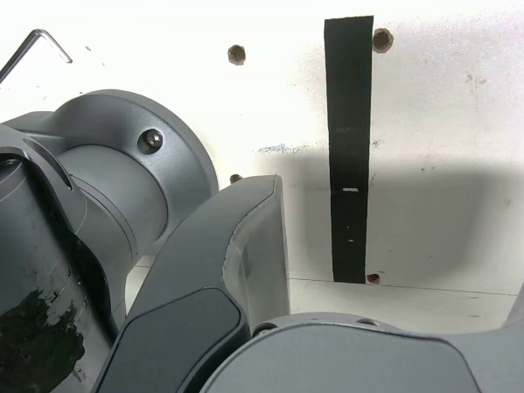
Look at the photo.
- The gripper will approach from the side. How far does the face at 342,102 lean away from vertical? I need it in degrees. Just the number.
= 90
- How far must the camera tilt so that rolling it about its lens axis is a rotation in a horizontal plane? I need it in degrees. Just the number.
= 34
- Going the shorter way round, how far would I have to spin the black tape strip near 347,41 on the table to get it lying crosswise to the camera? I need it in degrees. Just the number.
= 82
